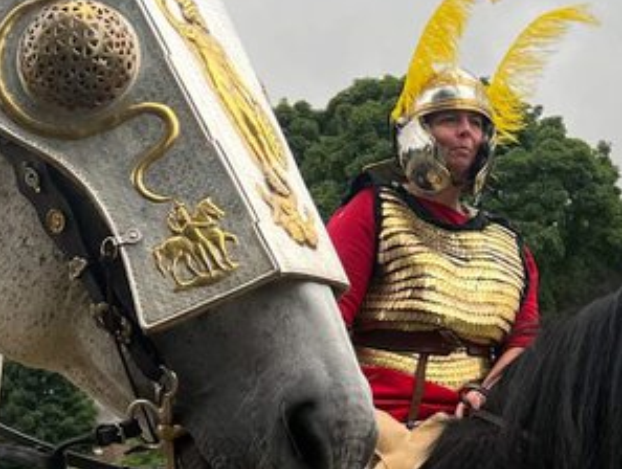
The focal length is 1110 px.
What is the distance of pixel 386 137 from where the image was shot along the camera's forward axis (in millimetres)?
26615

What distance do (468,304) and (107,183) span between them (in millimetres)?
3237

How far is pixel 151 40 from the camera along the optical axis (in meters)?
1.77

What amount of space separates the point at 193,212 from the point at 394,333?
3.19m

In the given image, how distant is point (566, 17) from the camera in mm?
5686

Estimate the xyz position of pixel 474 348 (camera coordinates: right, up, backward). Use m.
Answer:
(0.71, -0.49, -4.88)

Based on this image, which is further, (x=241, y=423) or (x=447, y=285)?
(x=447, y=285)

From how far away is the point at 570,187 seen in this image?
27.6m

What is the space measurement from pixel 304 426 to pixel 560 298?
3.45 m

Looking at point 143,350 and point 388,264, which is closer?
point 143,350

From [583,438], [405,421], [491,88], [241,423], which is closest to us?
[241,423]

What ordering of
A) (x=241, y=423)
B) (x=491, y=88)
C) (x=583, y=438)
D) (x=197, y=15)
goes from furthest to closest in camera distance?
1. (x=491, y=88)
2. (x=583, y=438)
3. (x=197, y=15)
4. (x=241, y=423)

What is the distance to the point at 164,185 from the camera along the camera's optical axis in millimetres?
1713

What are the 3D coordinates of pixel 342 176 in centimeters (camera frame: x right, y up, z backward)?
(76, 141, -2700)

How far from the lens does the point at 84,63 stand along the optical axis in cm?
173

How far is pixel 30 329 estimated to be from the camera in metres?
1.77

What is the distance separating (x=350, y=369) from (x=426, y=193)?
352 cm

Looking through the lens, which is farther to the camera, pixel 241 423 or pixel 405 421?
pixel 405 421

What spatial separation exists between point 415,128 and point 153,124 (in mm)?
3408

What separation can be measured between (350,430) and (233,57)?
0.71 meters

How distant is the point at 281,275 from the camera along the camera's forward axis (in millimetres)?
1582

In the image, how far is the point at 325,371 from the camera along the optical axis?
153 cm

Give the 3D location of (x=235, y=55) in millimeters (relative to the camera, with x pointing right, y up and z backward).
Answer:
(-131, 310, -1912)
